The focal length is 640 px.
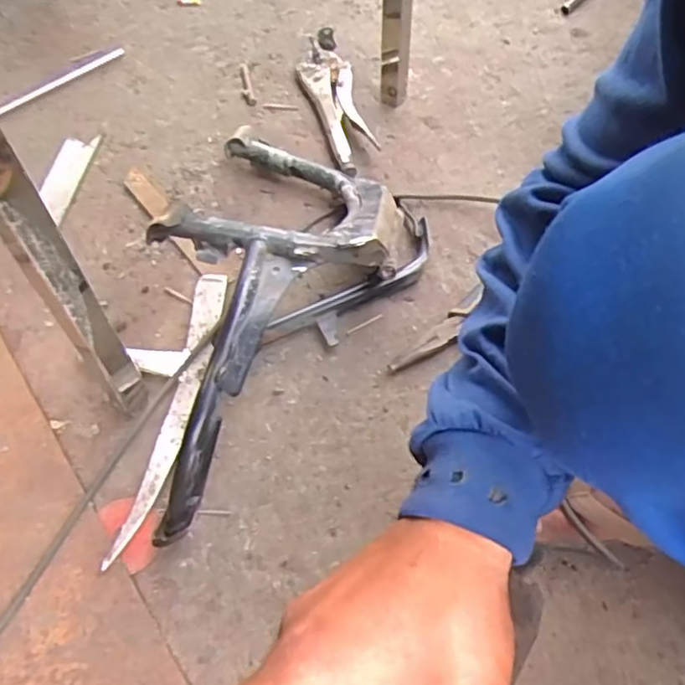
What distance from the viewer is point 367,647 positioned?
0.226 m

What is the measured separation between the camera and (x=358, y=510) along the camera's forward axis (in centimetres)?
51.6

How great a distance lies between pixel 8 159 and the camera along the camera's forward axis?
332 mm

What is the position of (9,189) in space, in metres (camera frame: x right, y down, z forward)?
(-0.179, -0.082, 0.342)

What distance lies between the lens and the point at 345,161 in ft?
2.310

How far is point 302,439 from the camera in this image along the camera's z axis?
0.550m

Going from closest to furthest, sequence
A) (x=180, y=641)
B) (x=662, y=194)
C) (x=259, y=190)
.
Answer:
(x=662, y=194) → (x=180, y=641) → (x=259, y=190)

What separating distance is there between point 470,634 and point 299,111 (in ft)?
2.162

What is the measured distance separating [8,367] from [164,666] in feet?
0.997

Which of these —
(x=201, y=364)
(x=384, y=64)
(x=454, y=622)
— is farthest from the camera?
(x=384, y=64)

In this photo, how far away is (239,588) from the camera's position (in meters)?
0.487

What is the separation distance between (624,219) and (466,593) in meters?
0.146

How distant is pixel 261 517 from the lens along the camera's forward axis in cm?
51.5

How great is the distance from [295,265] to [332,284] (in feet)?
0.308

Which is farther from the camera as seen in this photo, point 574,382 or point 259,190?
point 259,190

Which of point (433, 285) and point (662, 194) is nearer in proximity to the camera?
point (662, 194)

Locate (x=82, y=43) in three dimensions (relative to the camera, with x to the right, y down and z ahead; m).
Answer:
(-0.333, -0.382, 0.816)

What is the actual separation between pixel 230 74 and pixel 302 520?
568 millimetres

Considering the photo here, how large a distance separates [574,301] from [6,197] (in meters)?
0.309

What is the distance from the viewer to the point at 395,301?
2.036 ft

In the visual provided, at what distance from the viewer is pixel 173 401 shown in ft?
1.855

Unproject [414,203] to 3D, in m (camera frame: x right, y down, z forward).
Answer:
(0.076, -0.147, 0.675)
